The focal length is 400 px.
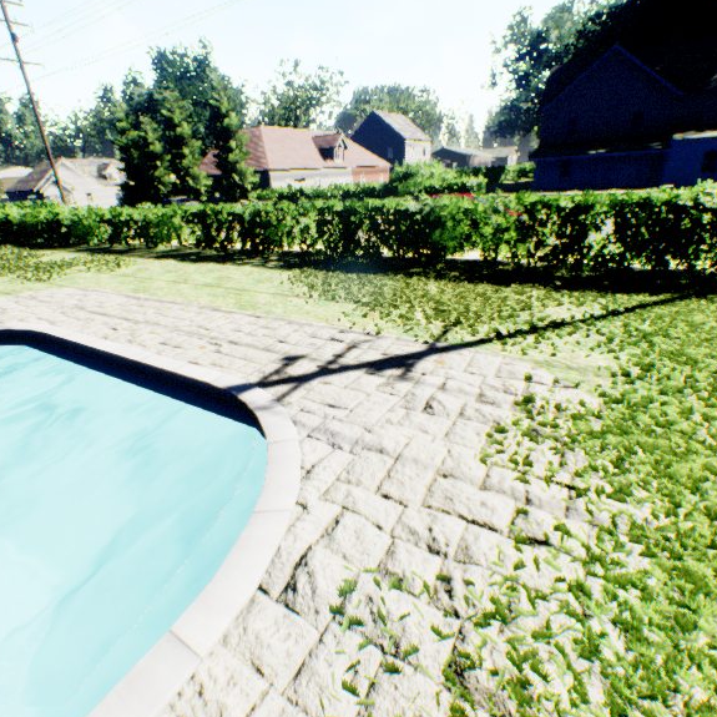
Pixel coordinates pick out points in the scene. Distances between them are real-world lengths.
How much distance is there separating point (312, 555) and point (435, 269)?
29.8ft

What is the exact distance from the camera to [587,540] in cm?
299

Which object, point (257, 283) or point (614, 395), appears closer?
point (614, 395)

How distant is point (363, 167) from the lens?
49.8 m

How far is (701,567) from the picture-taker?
2710mm

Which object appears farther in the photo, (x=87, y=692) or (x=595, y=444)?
(x=87, y=692)

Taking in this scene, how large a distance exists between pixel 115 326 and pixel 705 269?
39.2 feet

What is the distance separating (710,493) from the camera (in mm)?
3359

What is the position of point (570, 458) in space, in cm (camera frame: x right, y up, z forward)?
(195, -91, 379)

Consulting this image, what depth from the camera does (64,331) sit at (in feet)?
25.2

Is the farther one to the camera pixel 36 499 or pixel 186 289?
pixel 186 289

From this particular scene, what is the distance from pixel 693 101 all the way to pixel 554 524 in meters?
45.2

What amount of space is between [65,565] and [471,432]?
266 inches

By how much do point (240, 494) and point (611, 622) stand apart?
5067 mm

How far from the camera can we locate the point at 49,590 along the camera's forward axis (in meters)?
5.94

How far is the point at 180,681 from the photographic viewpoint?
2210mm

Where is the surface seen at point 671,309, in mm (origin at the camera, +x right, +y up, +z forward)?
(5278, 838, 6930)

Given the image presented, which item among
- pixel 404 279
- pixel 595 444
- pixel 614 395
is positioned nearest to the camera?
pixel 595 444

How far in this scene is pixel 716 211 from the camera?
784cm

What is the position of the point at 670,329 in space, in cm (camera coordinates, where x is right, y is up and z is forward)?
(477, 45, 629)

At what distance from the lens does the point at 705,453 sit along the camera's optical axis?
3.73 metres

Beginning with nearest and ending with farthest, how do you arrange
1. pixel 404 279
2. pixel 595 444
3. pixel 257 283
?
pixel 595 444 < pixel 404 279 < pixel 257 283

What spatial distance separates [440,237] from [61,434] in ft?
34.7
